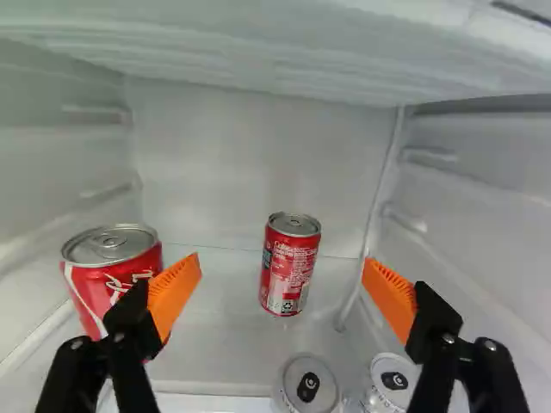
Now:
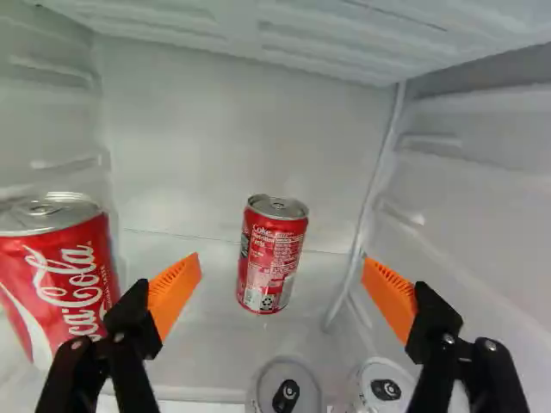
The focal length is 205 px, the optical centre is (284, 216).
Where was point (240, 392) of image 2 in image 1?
[266, 387]
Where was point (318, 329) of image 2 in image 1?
[331, 329]
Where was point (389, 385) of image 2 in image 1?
[397, 377]
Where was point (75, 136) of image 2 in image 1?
[113, 166]
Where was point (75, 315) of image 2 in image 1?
hidden
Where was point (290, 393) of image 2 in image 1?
[311, 384]
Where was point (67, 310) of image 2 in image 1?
hidden
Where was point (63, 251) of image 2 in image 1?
[133, 276]
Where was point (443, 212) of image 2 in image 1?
[443, 221]
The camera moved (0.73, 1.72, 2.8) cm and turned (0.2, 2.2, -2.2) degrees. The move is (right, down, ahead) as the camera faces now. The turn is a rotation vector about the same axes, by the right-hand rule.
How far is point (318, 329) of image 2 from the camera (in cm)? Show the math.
Same point in image 1: (331, 329)
Lens distortion: small
With the camera's turn undone = (331, 329) rotated by (-0.2, -2.2, 2.2) degrees = (319, 331)
Shift in y = 331 - 329 = 2 px, too small to triangulate
Depth by eye ≈ 36.8 cm
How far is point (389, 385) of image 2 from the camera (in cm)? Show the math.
Same point in image 1: (397, 377)
Lens distortion: small
With the camera's turn undone = (397, 377) rotated by (-0.2, -2.2, 2.2) degrees = (381, 379)
Shift in x = 381 - 389 = -8 px, too small to triangulate
Depth by eye ≈ 17.1 cm
